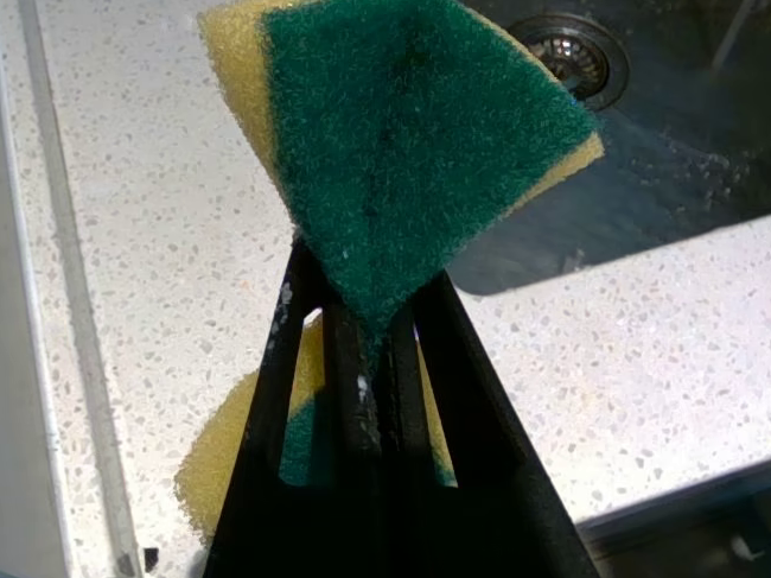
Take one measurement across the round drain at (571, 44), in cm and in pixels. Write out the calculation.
True size ≈ 10.5 cm
Edge pixels: (541, 15), (620, 93)
Size in pixels = √((620 - 541)² + (93 - 15)²) = 111 px
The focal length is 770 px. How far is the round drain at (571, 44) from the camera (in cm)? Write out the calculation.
Depth = focal length × true size / size in pixels = 770 × 10.5 / 111 = 72.8 cm
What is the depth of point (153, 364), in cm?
33.0
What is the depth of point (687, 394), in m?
0.311
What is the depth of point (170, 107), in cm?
40.2
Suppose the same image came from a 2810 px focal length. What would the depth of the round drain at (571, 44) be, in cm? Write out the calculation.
Depth = focal length × true size / size in pixels = 2810 × 10.5 / 111 = 265.8 cm
